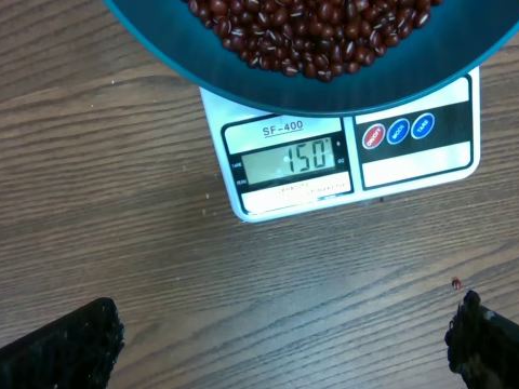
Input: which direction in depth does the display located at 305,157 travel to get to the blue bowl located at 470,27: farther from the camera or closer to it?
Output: Closer
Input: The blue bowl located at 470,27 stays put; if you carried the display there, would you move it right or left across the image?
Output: Right
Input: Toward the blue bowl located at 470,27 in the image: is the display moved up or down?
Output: Up
